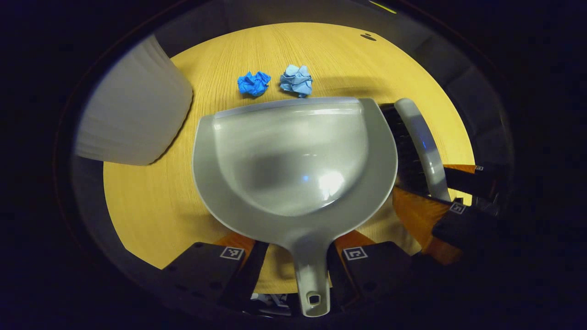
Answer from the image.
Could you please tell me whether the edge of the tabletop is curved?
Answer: Yes, the edge of the tabletop is curved.
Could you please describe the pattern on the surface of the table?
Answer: The table has a light wood-grain pattern.
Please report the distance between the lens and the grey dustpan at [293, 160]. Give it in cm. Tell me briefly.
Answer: Depth: 15.1 cm.
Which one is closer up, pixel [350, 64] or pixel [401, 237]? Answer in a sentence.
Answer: It looks like pixel [401, 237] is nearer.
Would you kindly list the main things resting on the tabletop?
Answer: Dustpan, brush, two crumpled blue pieces, whitish container
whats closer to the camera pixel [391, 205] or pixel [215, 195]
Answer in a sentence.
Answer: Pixel [215, 195] is closest.
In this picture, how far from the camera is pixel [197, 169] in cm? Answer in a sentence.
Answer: I'd say 12.2 cm.
